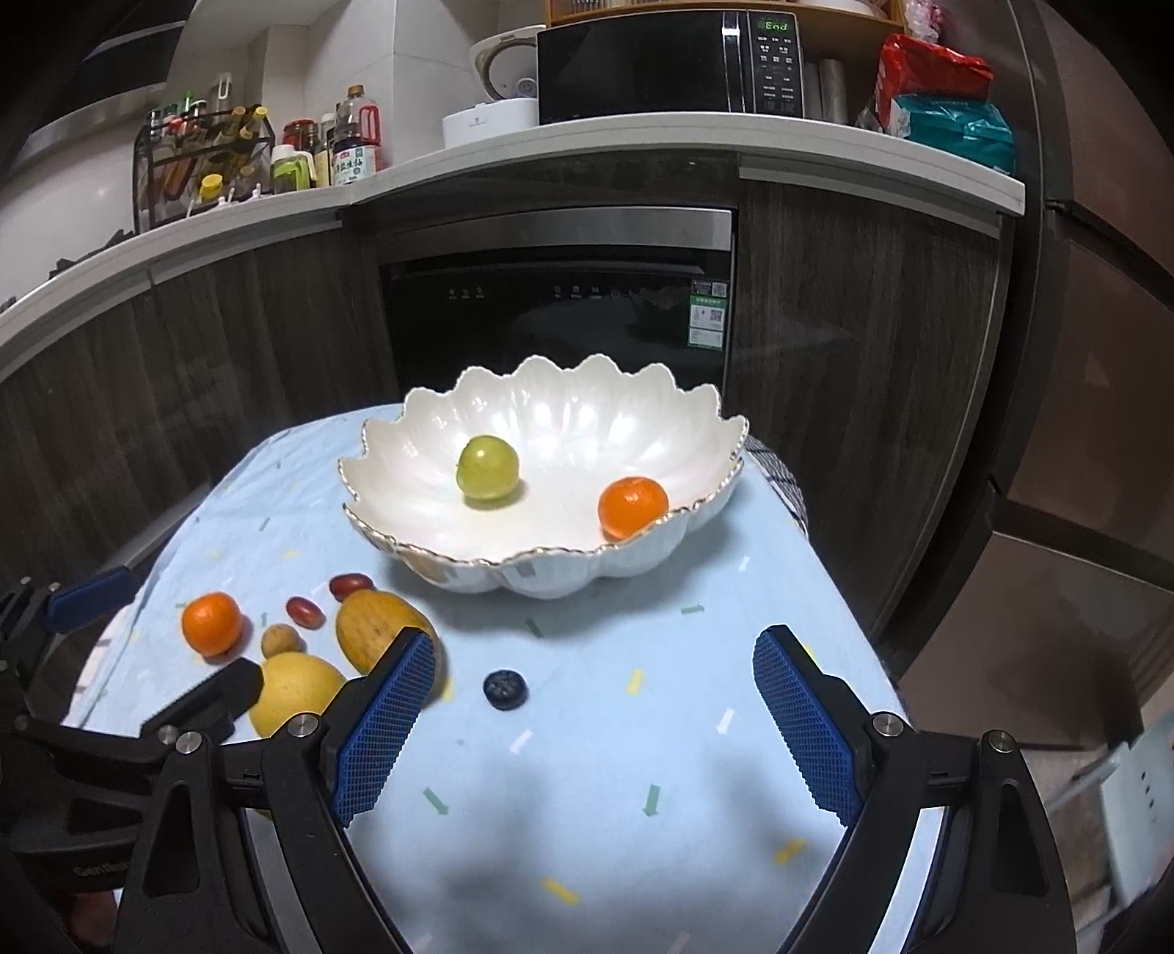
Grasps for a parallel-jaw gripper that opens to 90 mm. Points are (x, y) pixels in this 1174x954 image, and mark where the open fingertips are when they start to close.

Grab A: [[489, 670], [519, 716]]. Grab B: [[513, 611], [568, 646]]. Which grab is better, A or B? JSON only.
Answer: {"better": "A", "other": "misses"}

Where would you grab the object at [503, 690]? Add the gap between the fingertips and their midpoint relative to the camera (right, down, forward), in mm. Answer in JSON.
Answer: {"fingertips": [[465, 704], [546, 678]], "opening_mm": 43, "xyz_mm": [-43, 93, 208]}

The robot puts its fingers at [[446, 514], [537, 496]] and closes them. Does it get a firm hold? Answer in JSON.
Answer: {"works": false, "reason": "misses"}

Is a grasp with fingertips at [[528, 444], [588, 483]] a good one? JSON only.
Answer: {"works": false, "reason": "misses"}

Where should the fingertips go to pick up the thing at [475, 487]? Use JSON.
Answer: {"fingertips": [[446, 486], [530, 470]]}

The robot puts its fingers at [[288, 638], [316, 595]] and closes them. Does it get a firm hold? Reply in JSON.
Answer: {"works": false, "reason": "blocked"}

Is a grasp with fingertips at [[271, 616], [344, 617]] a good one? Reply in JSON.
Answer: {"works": true}

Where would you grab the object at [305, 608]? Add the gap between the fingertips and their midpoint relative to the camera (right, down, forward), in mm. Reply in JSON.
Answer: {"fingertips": [[280, 611], [336, 619]], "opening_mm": 52, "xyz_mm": [-187, 72, 246]}

